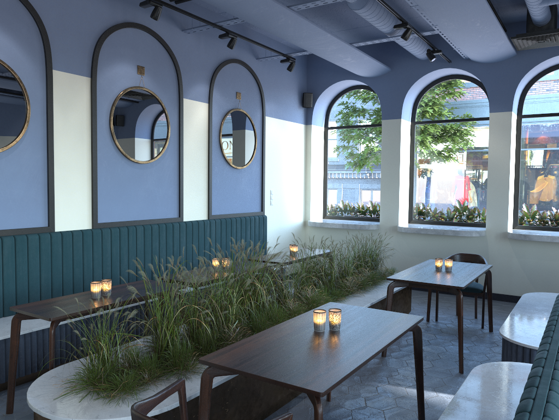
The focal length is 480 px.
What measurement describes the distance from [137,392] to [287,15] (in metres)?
4.10

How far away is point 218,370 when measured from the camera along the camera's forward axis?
7.93ft

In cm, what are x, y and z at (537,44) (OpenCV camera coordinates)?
(326, -209, 611)

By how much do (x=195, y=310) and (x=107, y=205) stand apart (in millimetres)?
2417

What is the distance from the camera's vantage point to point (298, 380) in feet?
7.05

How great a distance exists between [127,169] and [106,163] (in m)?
0.28

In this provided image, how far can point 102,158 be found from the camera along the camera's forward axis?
199 inches

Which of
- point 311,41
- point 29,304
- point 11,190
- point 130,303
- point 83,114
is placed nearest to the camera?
point 29,304

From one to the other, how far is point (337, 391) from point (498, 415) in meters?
1.54

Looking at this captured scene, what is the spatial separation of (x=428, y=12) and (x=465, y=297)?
162 inches

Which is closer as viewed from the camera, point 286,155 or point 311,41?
point 311,41

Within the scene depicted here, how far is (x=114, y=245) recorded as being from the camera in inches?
202

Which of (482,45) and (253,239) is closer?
(482,45)

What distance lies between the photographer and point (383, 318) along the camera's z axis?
3.18 m

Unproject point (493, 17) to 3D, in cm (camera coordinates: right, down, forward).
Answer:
(230, -207, 521)

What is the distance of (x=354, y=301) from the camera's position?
4.84m

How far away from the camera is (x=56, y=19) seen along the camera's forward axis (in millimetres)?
4573

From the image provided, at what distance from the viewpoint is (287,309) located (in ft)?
13.8

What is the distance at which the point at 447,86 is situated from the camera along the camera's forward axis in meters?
7.70

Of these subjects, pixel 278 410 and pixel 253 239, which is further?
pixel 253 239

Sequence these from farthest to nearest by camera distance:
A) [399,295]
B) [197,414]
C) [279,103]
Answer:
[279,103]
[399,295]
[197,414]

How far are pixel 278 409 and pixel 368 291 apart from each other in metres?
2.12

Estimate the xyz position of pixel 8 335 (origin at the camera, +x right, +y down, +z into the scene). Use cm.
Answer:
(-208, 96, 371)
